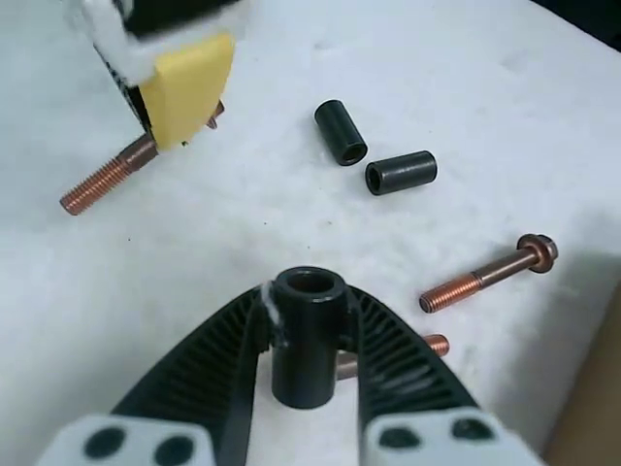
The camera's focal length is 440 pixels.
Next: depth of pixel (486, 98) minus depth of pixel (442, 446). (in cm) Answer in a sentence.
Answer:
Depth difference is 23.4 centimetres.
From the camera, how far is pixel (565, 230) (cm)? Answer in a sentence.
Answer:
Pixel (565, 230) sits about 25.1 centimetres away.
What is the depth value of pixel (604, 360) (cm)? Tell me briefly.
Answer:
18.7 centimetres.
Which one is more distant from the lens: pixel (219, 331) or pixel (496, 214)? Tell me briefly.
Answer:
Pixel (496, 214), I'd say.
Tell me how far into the scene pixel (251, 309) sits, measured from the camera. (in cm) Tell me briefly.
Answer:
Close to 11.8 centimetres.
